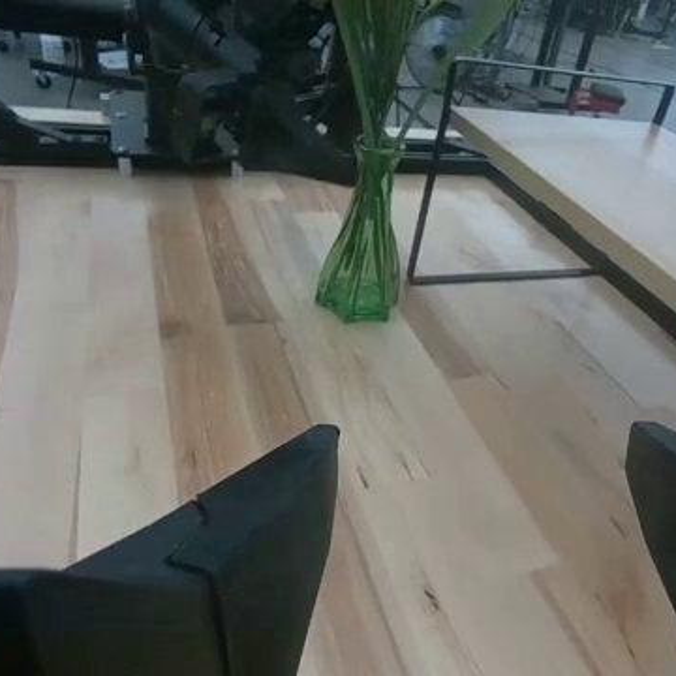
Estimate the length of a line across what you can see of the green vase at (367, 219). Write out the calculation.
True size: about 12.5 cm
Opposite edges: (353, 319), (378, 148)
Size in the image = sqrt((378 - 353)^2 + (319 - 148)^2) = 173 px
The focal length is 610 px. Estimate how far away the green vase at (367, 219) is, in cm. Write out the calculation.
Depth = focal length * true size / size in the image = 610 * 12.5 / 173 = 44.1 cm
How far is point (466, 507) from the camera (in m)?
0.330
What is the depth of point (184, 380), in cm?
37.2
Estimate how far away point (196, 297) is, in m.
0.446
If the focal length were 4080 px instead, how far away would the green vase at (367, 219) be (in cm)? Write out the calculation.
Depth = focal length * true size / size in the image = 4080 * 12.5 / 173 = 294.8 cm
